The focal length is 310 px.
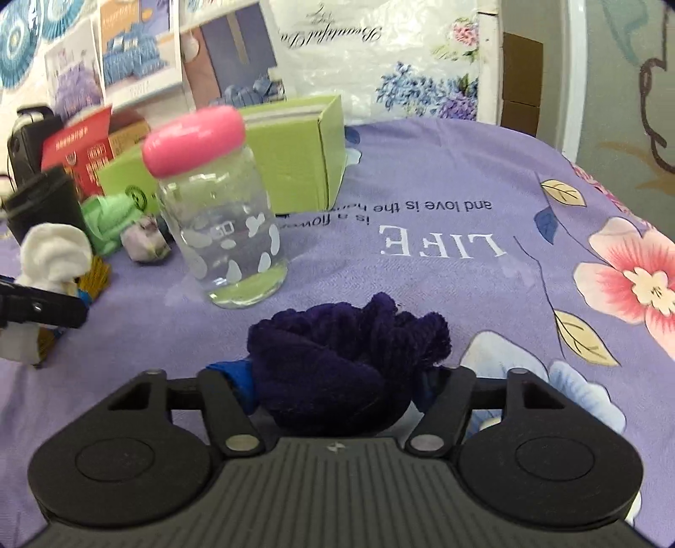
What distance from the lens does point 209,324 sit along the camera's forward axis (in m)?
0.20

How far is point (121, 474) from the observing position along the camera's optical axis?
0.04 metres

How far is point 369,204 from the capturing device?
0.30m

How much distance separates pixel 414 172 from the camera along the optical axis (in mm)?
345

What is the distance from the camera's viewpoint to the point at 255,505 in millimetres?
40

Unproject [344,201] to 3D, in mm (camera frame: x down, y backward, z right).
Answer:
(-73, -308, 8)

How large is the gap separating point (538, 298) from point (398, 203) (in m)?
0.16

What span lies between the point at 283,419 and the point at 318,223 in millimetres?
199

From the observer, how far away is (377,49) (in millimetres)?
388

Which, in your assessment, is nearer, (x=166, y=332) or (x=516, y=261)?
(x=166, y=332)

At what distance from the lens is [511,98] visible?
1.10 meters

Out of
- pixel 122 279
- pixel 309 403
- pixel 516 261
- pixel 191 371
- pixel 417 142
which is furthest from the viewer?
pixel 417 142

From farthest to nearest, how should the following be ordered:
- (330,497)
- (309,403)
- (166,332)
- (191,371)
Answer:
(166,332) > (191,371) > (309,403) > (330,497)

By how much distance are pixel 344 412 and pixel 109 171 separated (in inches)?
14.57

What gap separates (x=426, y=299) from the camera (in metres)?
0.19

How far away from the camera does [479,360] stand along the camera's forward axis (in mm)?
153

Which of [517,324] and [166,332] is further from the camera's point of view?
[166,332]

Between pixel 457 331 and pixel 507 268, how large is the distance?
80 mm

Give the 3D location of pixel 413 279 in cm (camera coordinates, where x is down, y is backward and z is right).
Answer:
(0.3, -21.0, 5.2)

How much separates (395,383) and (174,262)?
0.24 m

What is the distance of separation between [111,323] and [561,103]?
706 millimetres

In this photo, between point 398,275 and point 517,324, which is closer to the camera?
point 517,324

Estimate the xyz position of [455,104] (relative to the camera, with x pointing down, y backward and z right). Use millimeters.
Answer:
(-272, -424, 190)
